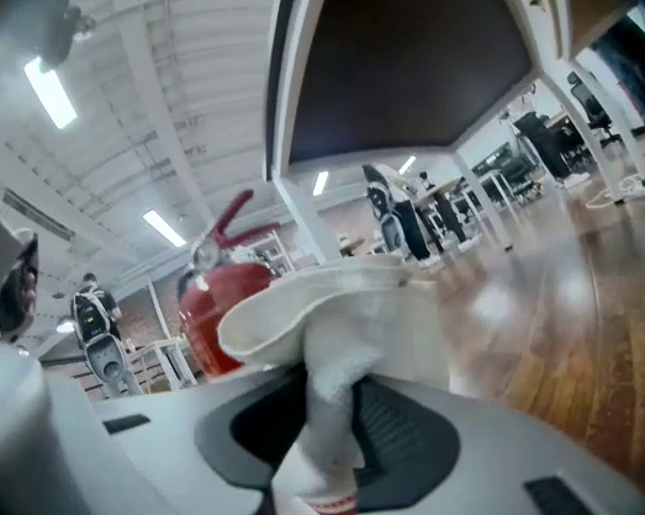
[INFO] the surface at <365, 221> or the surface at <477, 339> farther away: The surface at <365, 221>.
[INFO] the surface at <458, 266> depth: 119.6 cm.
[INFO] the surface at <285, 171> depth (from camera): 50.3 cm.
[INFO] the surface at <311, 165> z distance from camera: 56.4 cm.
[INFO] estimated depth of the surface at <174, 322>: 331.9 cm.
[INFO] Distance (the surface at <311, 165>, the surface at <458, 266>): 127.0 cm.
